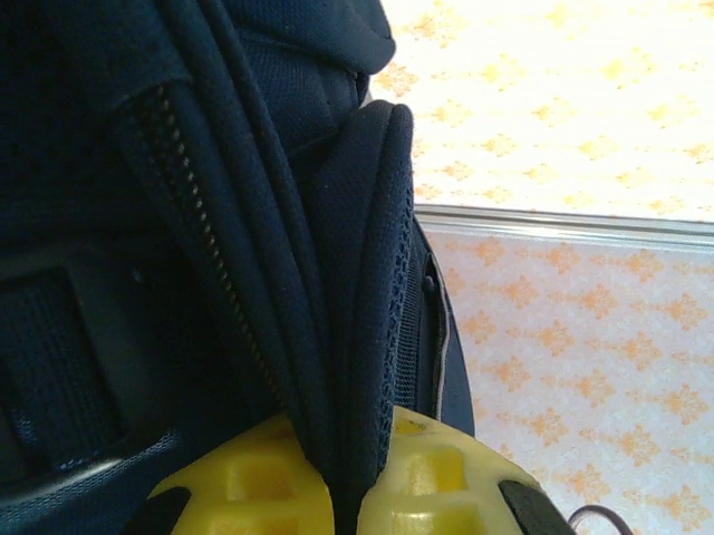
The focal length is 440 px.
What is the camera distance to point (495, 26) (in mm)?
434

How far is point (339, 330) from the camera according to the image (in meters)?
0.077

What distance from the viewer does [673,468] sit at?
0.620 metres

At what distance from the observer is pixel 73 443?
8.4cm

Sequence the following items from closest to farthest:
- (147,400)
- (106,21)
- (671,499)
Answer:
(106,21), (147,400), (671,499)

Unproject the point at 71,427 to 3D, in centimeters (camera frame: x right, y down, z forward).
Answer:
(-5.4, 3.1, 8.4)

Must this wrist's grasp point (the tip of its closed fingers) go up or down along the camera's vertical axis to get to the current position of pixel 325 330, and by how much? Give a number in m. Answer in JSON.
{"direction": "up", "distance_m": 0.024}

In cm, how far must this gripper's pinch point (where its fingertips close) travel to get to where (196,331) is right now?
4.0

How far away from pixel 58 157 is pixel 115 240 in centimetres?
1.8

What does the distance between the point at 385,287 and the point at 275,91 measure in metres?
0.055

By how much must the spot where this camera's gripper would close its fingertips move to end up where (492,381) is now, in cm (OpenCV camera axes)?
(23.4, 15.4, 63.6)

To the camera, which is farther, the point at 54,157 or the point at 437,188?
the point at 437,188

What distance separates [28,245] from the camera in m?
0.079

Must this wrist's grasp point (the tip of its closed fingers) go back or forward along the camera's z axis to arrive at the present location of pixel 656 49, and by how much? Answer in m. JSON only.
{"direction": "forward", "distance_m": 0.328}

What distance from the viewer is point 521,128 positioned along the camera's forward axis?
57.6cm

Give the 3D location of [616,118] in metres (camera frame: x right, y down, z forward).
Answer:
(0.316, -0.179, 0.519)

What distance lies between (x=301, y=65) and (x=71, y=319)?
77 mm

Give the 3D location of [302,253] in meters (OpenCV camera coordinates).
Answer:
(-0.009, -0.003, 0.078)

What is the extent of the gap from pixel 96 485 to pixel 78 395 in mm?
20

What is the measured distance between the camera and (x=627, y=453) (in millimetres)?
642

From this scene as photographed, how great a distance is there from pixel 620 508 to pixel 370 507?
751mm

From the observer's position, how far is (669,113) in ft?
1.619

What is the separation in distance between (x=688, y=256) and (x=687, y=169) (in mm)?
192

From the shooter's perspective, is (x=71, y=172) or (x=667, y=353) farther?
(x=667, y=353)

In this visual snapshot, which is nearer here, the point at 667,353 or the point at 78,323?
the point at 78,323

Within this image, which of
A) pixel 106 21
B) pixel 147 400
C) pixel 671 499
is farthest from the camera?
pixel 671 499

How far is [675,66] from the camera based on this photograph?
1.426 feet
